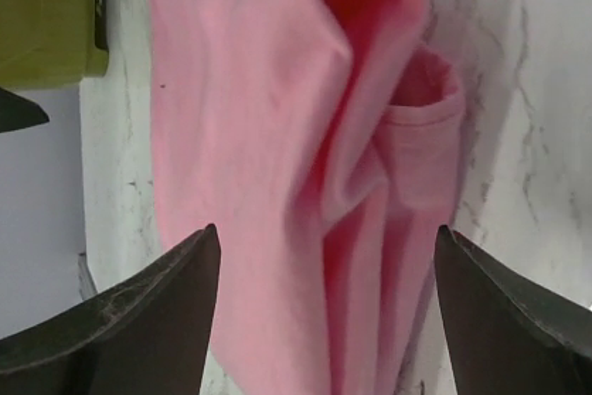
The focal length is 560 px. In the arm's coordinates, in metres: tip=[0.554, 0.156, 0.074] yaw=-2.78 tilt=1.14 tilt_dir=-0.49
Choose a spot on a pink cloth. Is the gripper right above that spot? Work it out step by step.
Pink cloth: at (309, 113)
Spot straight below the gripper: (472, 215)
Offset right in the image ≈ -0.016 m
Offset up in the image ≈ 0.034 m
Image right, in the arm's axes = (cos(yaw), sin(yaw)) = (cos(-2.78), sin(-2.78)) = (-0.935, -0.354)
Image up, in the arm's axes = (-sin(yaw), cos(yaw)) = (0.354, -0.935)
Move = offset right × image right + offset up × image up = -0.016 × (-0.935, -0.354) + 0.034 × (0.354, -0.935) = (0.027, -0.026) m
Goal = tip + move = (0.554, 0.156) + (0.027, -0.026) = (0.581, 0.130) m
Length of the move = √(0.027² + (-0.026)²) = 0.037 m
Lined up (within 0.02 m)? 0.037 ≥ 0.02, so no
